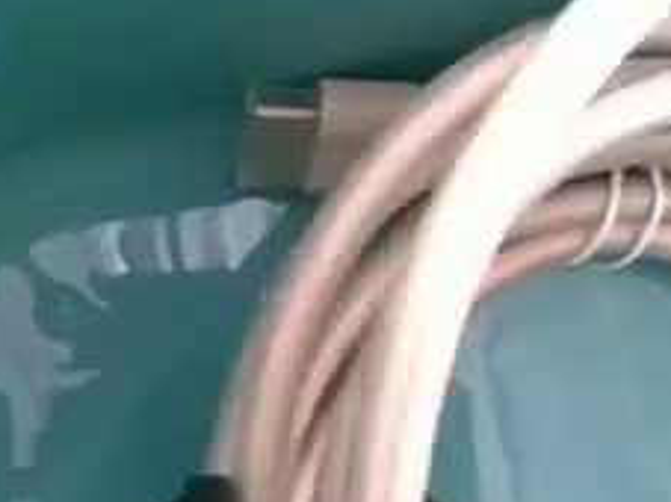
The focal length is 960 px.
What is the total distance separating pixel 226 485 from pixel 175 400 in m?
0.05

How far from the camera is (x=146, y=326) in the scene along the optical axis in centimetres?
15.1

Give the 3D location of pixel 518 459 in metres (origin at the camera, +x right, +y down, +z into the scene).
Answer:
(0.028, 0.032, 0.149)

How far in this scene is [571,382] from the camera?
152 mm

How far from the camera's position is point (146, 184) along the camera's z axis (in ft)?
0.50

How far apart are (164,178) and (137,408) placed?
3.7cm

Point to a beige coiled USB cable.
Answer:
(663, 214)

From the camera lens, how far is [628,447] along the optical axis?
6.02 inches

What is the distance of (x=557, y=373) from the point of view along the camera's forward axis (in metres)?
0.15

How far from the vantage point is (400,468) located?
8.1cm

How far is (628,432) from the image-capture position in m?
0.15

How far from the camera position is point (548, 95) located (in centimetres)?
8.5

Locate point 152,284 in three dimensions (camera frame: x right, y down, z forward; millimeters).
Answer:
(-29, 5, 152)
